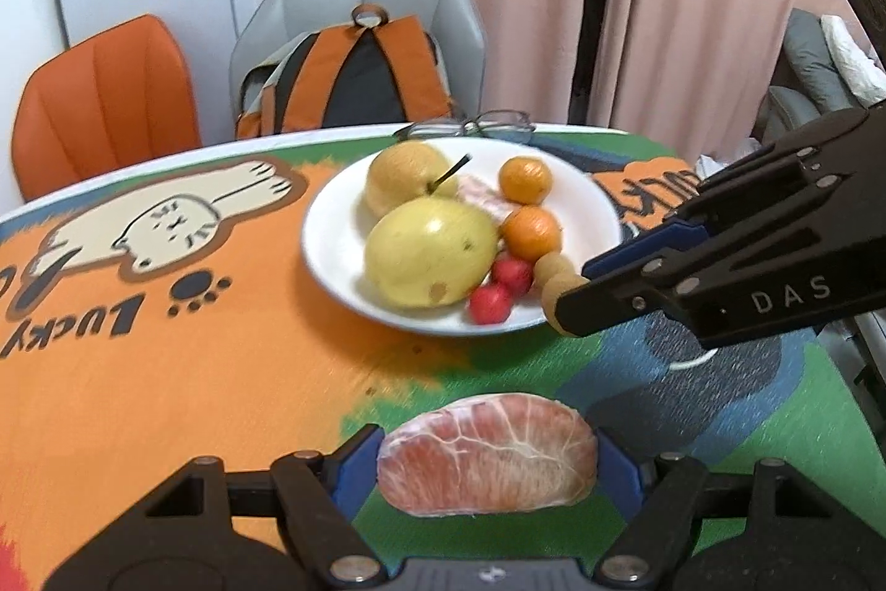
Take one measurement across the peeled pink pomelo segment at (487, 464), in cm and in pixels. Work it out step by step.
Physical size ≈ 3.9 cm
Opposite edges: (483, 395), (490, 513)
Size in pixels = √((490 − 483)² + (513 − 395)²) = 118 px
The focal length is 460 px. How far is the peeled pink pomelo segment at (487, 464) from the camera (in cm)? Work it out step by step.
Distance from the camera = focal length × physical size / size in pixels = 460 × 3.9 / 118 = 15.2 cm
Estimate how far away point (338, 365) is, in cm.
25.3
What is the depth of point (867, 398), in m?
1.11
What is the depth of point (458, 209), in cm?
25.0
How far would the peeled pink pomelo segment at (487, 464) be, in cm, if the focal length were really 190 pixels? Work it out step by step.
Distance from the camera = focal length × physical size / size in pixels = 190 × 3.9 / 118 = 6.3 cm
